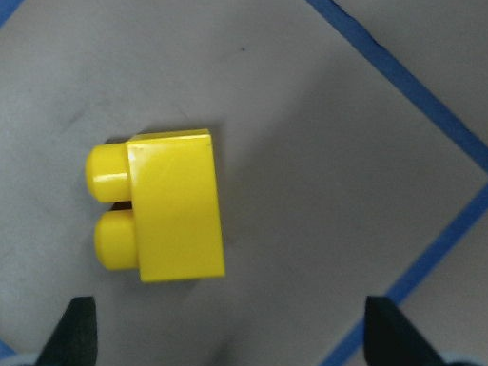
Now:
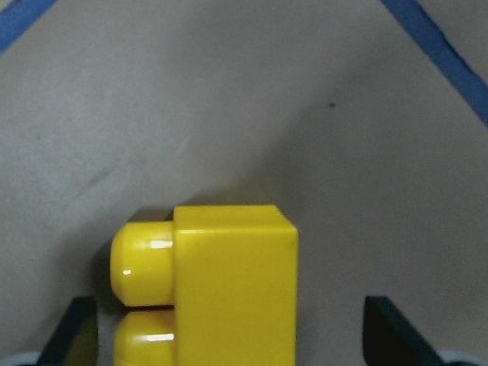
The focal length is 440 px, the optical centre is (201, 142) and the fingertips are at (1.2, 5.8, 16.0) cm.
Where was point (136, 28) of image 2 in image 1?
[93, 3]
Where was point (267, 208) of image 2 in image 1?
[200, 130]
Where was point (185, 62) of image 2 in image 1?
[131, 26]
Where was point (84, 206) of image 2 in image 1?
[67, 139]
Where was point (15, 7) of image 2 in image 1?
out of view
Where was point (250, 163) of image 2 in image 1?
[186, 98]
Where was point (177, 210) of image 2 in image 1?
[134, 136]
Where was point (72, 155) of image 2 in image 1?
[56, 102]
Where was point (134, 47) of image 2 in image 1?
[93, 17]
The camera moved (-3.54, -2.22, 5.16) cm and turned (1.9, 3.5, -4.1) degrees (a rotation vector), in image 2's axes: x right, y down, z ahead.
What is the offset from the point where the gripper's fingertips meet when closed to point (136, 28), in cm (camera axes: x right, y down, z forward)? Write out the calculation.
In image 1: (93, 3)
Lens distortion: small
Corrected for the turn = (93, 3) rotated by (-1.9, -3.5, 4.1) degrees = (75, 8)
Parallax in x = 75 - 136 = -61 px
Pixels from centre = 75 - 201 = -126 px
Depth = (focal length * move right - pixels from centre * move ahead) / parallax = (440 * (-3.54) - (-126) * 5.16) / (-61) = (-1557.6 - (-650.16)) / (-61) = -907.44 / (-61) = 14.9 cm
Right of the camera = (x - centre x) * depth / focal length = (136 - 201) * 14.9 / 440 = -2.2 cm
Down from the camera = (y - centre y) * depth / focal length = (28 - 142) * 14.9 / 440 = -3.9 cm
Offset = (right, down, depth) - fingertips = (-2.2, -3.9, 14.9) - (1.2, 5.8, 16.0) = (-3.4, -9.7, -1.1) cm
Would the fingertips close on that exact spot? no
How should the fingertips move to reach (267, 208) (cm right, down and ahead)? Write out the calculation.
In image 1: (200, 130)
Lens distortion: small
Corrected for the turn = (200, 130) rotated by (-1.9, -3.5, 4.1) degrees = (173, 144)
Parallax in x = 173 - 267 = -94 px
Pixels from centre = 173 - 201 = -28 px
Depth = (focal length * move right - pixels from centre * move ahead) / parallax = (440 * (-3.54) - (-28) * 5.16) / (-94) = (-1557.6 - (-144.48)) / (-94) = -1413.12 / (-94) = 15.0 cm
Right of the camera = (x - centre x) * depth / focal length = (267 - 201) * 15.0 / 440 = 2.2 cm
Down from the camera = (y - centre y) * depth / focal length = (208 - 142) * 15.0 / 440 = 2.2 cm
Offset = (right, down, depth) - fingertips = (2.2, 2.2, 15.0) - (1.2, 5.8, 16.0) = (1.0, -3.6, -1.0) cm
Would the fingertips close on that exact spot? no
